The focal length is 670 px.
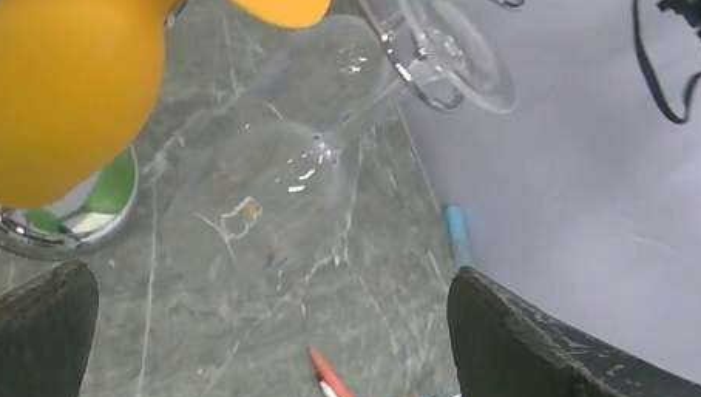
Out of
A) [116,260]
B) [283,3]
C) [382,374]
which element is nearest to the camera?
[283,3]

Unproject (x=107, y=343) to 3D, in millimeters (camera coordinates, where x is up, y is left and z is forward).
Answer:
(-104, 175, 466)

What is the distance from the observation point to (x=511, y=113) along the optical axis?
810mm

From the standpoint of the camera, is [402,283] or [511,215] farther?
[511,215]

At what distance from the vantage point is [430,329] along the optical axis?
2.380 ft

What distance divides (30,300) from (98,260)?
1.299ft

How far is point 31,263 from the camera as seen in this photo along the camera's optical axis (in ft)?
1.476

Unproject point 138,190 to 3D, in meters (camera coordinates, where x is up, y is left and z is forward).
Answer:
(0.006, 0.174, 0.534)

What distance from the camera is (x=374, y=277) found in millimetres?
697

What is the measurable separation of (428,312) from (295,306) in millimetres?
189

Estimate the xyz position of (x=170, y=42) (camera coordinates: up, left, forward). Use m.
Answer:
(0.149, 0.172, 0.626)

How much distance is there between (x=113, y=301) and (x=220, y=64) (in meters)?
0.281

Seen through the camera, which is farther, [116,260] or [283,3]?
[116,260]

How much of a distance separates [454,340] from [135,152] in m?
0.457

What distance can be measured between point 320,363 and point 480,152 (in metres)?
0.372

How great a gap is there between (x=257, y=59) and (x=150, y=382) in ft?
1.196

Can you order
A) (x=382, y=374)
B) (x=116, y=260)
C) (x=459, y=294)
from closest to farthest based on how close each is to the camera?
(x=459, y=294), (x=116, y=260), (x=382, y=374)

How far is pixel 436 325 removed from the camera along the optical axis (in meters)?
0.737

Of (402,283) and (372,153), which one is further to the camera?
(372,153)

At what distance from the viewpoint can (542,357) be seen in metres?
0.096

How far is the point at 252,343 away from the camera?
554 millimetres

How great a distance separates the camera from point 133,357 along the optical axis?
475mm

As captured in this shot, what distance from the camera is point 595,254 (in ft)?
2.468
